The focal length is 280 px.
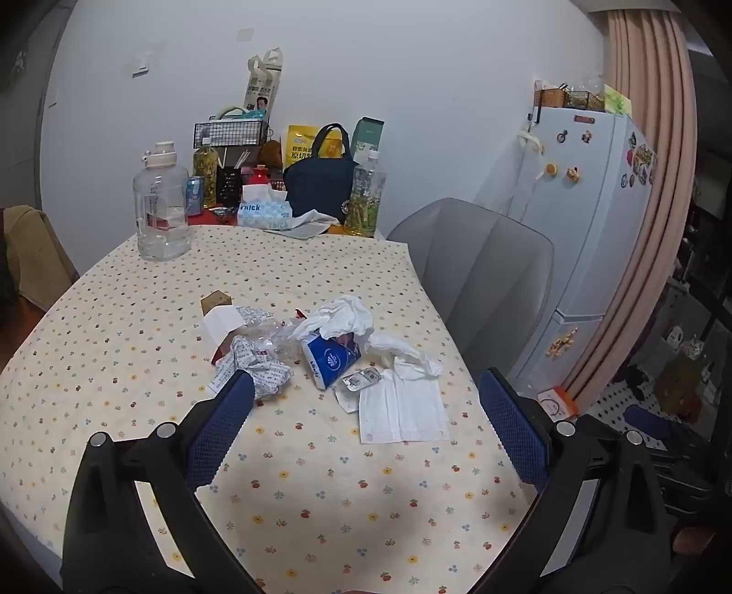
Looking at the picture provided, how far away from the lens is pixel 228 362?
242mm

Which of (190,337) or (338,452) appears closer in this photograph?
(338,452)

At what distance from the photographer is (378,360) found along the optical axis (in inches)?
13.44

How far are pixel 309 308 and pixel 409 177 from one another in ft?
2.962

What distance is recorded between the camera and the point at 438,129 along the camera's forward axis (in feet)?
3.313

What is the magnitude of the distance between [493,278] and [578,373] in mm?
1092

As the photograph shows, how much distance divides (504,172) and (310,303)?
3.851 feet

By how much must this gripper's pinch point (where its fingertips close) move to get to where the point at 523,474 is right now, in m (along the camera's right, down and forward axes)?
(0.047, 0.020, -0.069)

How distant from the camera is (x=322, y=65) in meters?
0.805

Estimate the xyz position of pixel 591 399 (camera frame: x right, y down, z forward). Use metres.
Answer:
(1.210, 0.574, 1.060)

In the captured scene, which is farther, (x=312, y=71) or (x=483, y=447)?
(x=312, y=71)

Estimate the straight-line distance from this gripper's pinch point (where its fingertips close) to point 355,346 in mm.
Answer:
194

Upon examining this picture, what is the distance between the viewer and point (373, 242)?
0.693 m

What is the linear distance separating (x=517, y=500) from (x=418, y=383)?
0.573 feet

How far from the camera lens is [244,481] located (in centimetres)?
17.4

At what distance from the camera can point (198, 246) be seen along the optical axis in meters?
0.515

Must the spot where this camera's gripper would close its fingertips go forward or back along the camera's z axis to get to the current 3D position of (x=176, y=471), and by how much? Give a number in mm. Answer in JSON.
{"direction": "back", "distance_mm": 85}

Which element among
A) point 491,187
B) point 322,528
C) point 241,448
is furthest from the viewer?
point 491,187

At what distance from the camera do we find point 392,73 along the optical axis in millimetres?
863

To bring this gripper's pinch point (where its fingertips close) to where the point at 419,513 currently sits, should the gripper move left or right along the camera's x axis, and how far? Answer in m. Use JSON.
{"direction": "right", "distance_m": 0.045}

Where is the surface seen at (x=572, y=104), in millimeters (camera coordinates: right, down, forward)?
(893, -812, 753)

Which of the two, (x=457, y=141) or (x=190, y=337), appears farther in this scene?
(x=457, y=141)

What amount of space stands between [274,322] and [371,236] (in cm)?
50.2

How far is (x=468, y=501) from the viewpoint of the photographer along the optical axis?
18.7cm

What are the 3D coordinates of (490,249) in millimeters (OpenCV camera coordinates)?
(324, -113, 678)

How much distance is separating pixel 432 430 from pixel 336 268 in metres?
0.360

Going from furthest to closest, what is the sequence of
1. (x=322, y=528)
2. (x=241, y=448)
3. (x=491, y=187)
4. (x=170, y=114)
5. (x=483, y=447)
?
(x=491, y=187)
(x=170, y=114)
(x=483, y=447)
(x=241, y=448)
(x=322, y=528)
